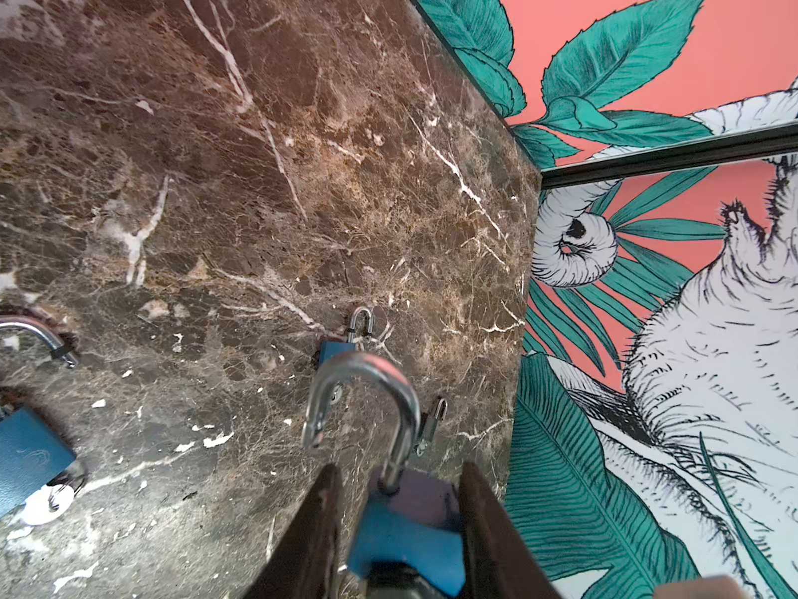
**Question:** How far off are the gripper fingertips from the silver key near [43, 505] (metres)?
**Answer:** Something like 0.232 m.

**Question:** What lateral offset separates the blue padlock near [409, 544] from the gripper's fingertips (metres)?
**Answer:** Around 0.003 m to the right.

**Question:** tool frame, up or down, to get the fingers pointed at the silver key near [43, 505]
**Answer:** You'd move down.

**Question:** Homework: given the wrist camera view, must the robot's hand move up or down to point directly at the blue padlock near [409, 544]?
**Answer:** Nudge it down.

